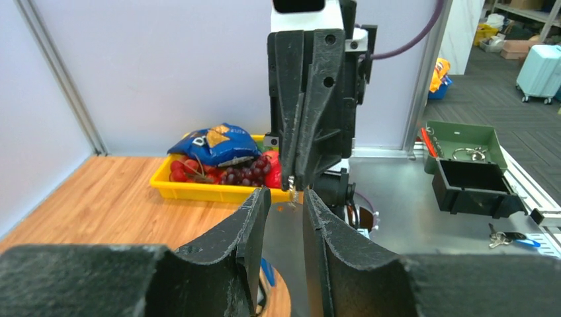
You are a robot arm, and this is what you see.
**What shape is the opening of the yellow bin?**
The yellow bin's opening is roughly rectangular.

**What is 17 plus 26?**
17 plus 26 is 43.

**How far off is the green box at pixel 463,135 from whoever took this picture (mm)?**
That's 872 mm.

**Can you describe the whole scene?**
Black gripper fingers rise from the bottom of the view, and another dark robotic arm or gripper hangs down in front of them. Behind them are a wooden surface, a yellow bin holding red and dark fruit-like items and a blue packet, and a pale partition. On the right are dark green containers on a grey surface, with a pale suitcase on the dark floor beyond.

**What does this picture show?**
It shows a black robot gripper reaching over a work surface, with a yellow bin of fruit-like items behind it and green containers off to the right.

